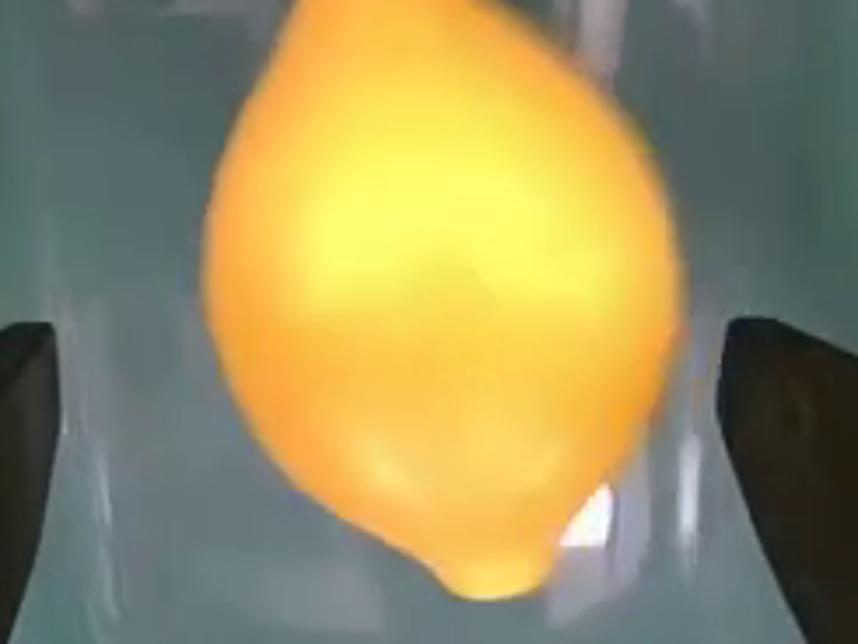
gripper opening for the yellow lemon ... 42 millimetres
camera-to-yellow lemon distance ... 90 millimetres
